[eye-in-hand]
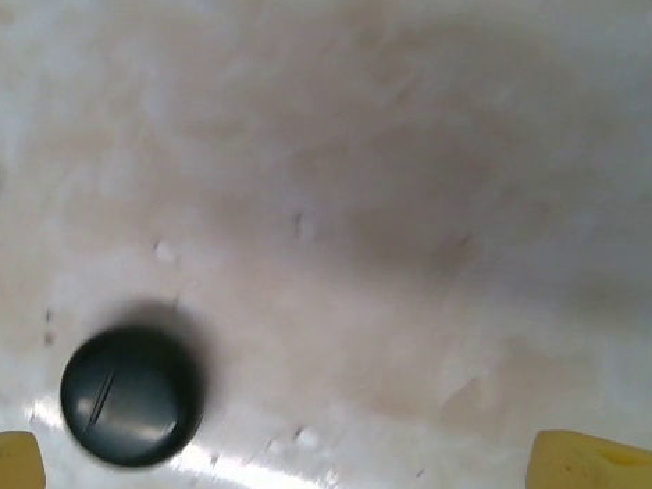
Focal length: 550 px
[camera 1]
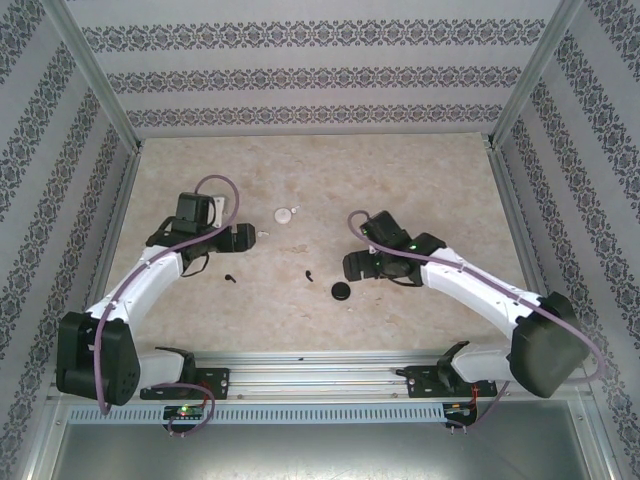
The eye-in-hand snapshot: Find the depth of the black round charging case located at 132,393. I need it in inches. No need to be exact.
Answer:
7 in.
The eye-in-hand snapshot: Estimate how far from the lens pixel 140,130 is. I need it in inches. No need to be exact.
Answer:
The camera is 8 in from pixel 140,130.
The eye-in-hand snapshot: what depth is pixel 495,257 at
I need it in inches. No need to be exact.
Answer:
7 in from the camera.
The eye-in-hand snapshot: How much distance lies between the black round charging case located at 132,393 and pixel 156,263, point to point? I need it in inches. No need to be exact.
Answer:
Straight line: 2 in.
